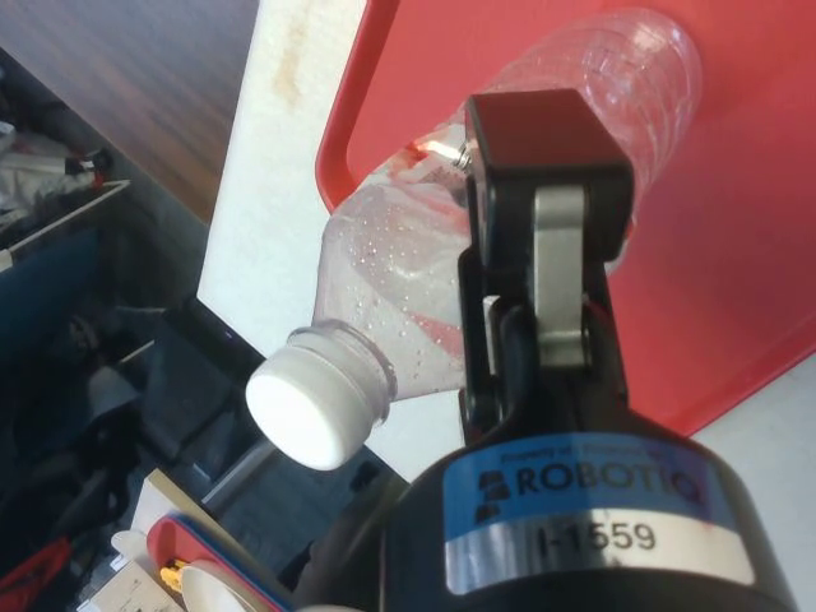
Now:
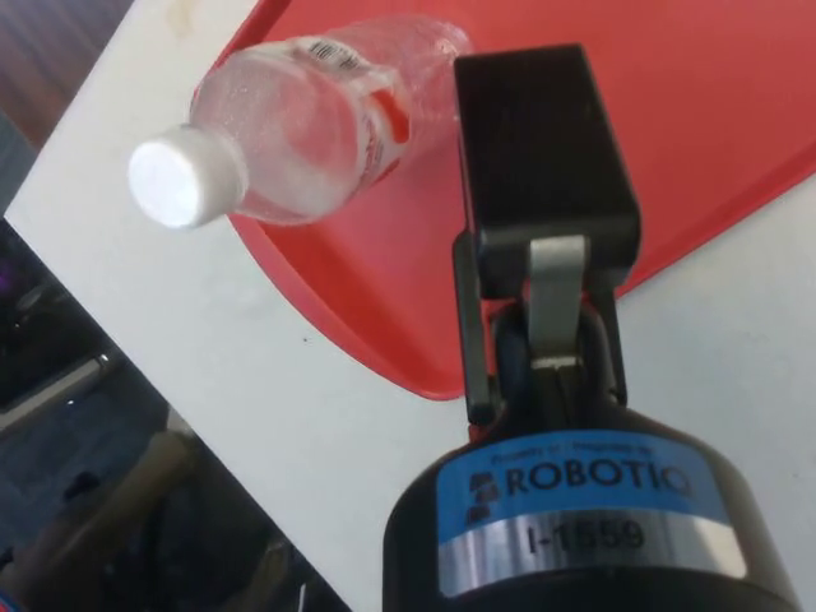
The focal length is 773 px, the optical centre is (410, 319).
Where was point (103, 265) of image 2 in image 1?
[286, 332]
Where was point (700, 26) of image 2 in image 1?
out of view
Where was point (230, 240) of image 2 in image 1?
hidden
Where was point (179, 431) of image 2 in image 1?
hidden
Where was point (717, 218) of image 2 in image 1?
out of view
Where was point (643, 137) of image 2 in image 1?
out of view
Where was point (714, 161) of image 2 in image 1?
out of view
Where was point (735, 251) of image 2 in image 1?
out of view
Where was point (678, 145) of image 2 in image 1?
out of view
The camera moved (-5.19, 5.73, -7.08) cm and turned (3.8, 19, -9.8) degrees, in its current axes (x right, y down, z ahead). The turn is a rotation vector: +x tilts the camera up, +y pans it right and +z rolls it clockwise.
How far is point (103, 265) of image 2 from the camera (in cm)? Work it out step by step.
In image 1: (286, 332)
Lens distortion: small
Corrected for the turn = (286, 332) rotated by (-3.8, -19, 9.8) degrees = (-8, 340)
Parallax in x = -8 - 103 = -111 px
Pixels from centre = -8 - 410 = -418 px
Depth = (focal length * move right - pixels from centre * move ahead) / parallax = (773 * (-5.19) - (-418) * (-7.08)) / (-111) = (-4011.87 - 2959.44) / (-111) = -6971.31 / (-111) = 62.8 cm
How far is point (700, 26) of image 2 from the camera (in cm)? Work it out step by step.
In image 1: out of view, so can't triangulate
Estimated depth: about 37.2 cm
